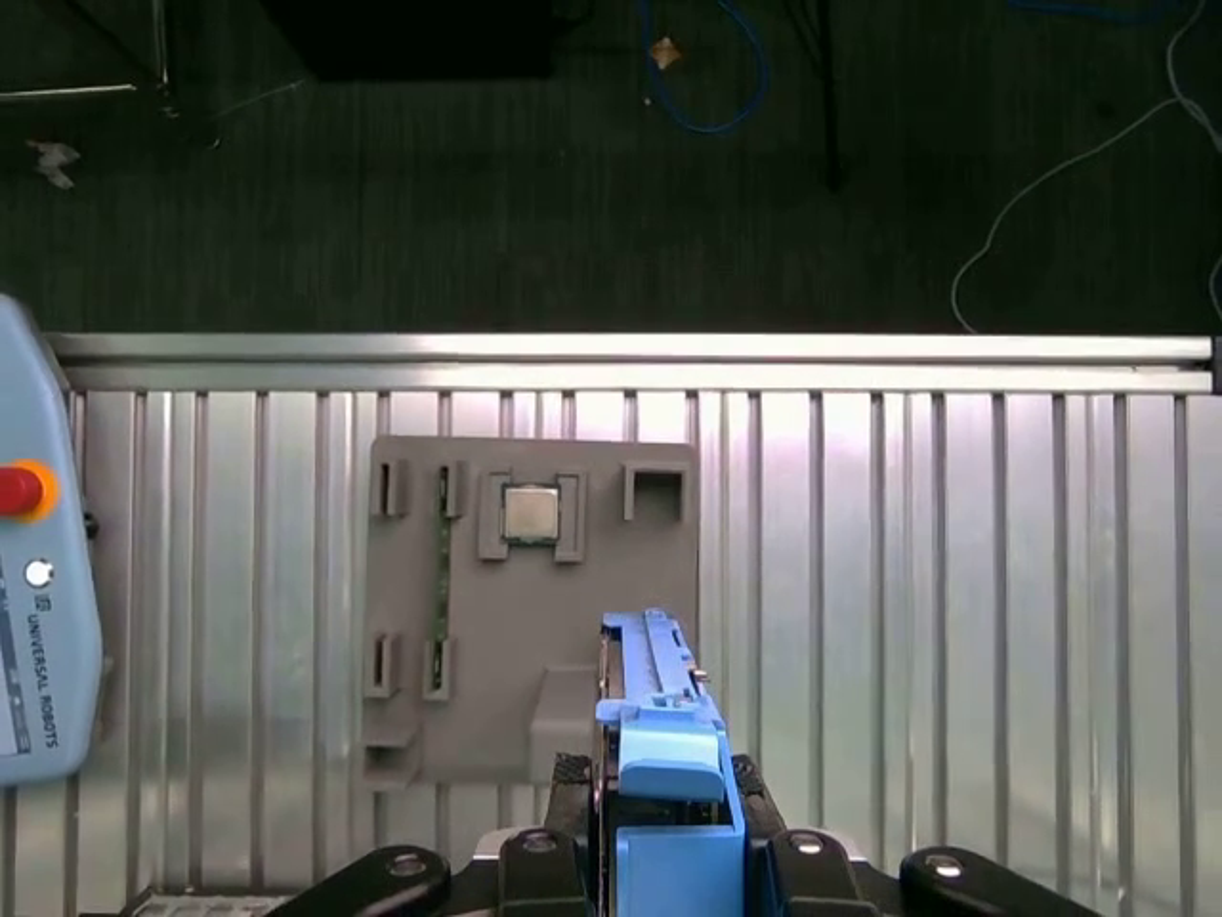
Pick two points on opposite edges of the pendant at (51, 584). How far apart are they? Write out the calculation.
Real size ≈ 25.1 cm
Endpoints: (51, 358), (51, 778)
Apparent size = 778 − 358 = 420 px
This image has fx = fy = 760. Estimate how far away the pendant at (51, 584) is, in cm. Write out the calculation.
Depth = focal length × real size / apparent size = 760 × 25.1 / 420 = 45.4 cm
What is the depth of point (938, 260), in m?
1.31
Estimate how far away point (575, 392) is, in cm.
48.6
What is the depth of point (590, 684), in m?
0.43
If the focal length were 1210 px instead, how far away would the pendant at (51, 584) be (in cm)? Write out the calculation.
Depth = focal length × real size / apparent size = 1210 × 25.1 / 420 = 72.3 cm
